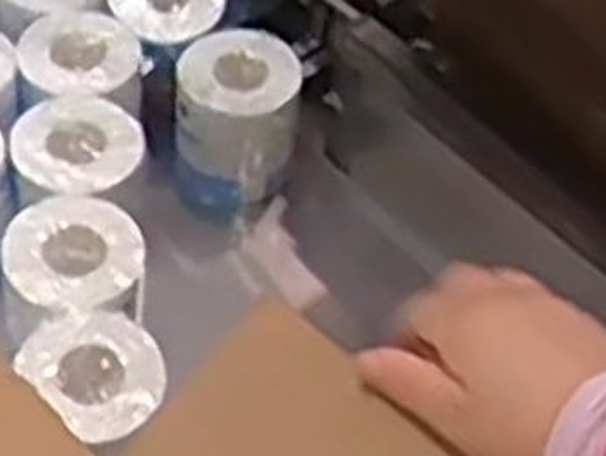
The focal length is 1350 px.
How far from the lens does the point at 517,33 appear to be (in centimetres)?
108.2

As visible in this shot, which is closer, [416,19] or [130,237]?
[130,237]

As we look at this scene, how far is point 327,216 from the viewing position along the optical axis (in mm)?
1326

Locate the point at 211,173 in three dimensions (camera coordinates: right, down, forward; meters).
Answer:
(-0.081, -0.048, 1.186)

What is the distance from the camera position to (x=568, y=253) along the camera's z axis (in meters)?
1.042

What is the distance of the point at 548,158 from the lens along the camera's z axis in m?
1.043

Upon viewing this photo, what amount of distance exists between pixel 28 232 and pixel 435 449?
0.484 m

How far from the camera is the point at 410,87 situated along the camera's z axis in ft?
3.682

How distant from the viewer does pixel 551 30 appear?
102.1 cm

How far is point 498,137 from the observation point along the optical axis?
3.505 feet

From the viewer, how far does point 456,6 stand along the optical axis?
115.1 cm

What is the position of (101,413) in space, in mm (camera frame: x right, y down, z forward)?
(-133, 122, 891)

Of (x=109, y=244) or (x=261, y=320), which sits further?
(x=109, y=244)

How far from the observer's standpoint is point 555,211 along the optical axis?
1.030 m

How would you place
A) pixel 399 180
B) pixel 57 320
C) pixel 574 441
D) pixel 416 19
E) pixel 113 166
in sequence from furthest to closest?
pixel 416 19 > pixel 399 180 > pixel 113 166 > pixel 57 320 > pixel 574 441

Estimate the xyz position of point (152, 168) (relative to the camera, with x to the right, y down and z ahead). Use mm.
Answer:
(-138, -55, 1235)

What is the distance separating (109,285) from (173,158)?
27.3cm

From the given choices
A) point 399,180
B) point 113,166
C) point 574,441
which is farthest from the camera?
point 399,180

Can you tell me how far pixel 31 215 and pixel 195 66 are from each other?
232 mm

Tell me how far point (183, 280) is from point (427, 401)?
764 mm

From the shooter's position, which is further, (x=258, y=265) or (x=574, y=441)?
(x=258, y=265)

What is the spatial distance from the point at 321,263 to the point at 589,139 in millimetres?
336

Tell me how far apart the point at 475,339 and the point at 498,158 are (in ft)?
1.605
